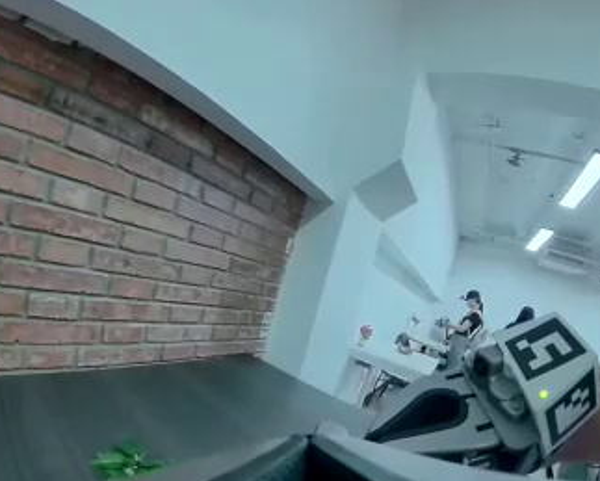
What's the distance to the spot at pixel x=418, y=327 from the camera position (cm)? 366cm, roughly.
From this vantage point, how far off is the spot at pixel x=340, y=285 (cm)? Depth: 111cm.
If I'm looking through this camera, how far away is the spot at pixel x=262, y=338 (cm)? Roughly 106cm.
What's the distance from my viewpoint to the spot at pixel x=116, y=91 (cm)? I'd estimate 52cm.
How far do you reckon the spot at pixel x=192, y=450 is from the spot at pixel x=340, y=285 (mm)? Somewhere around 830mm.
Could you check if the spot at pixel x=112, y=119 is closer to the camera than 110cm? yes
